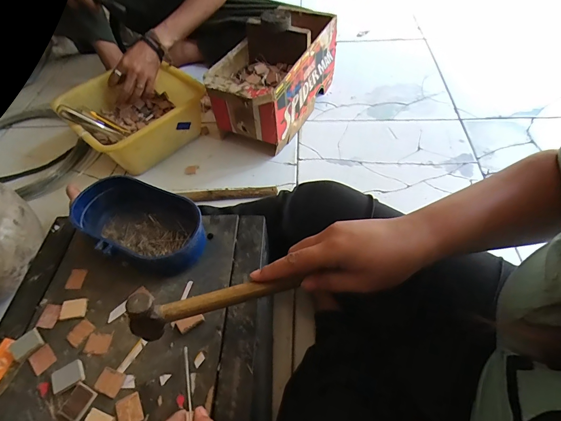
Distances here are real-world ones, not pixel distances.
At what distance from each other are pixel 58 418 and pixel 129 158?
0.52 metres

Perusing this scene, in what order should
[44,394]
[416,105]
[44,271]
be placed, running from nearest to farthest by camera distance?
[44,394], [44,271], [416,105]

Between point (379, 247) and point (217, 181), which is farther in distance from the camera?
point (217, 181)

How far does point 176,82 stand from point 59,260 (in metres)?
0.53

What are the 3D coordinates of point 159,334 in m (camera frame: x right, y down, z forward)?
(-0.103, 0.106, 0.275)

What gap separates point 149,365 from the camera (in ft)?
0.99

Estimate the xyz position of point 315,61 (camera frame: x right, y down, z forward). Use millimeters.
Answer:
(80, -344, 739)

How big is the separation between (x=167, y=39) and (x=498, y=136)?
81.7 cm

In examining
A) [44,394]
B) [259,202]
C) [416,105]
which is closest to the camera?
[44,394]

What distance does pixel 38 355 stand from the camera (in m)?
0.32

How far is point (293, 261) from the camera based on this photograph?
0.27 m

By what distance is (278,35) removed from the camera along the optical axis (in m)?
0.69

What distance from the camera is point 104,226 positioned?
40.5 centimetres

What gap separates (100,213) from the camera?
40.8cm

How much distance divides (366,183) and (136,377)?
21.57 inches

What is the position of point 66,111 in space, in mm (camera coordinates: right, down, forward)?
(-438, -202, 657)

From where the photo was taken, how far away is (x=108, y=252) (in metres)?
0.33

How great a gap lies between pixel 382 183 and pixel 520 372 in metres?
0.51

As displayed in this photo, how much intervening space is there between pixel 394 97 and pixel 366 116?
10.5cm

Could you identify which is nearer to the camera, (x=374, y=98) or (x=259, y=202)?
(x=259, y=202)

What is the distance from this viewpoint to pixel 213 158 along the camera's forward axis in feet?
2.47

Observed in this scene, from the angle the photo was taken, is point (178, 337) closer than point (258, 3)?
Yes

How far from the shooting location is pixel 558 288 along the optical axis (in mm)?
197
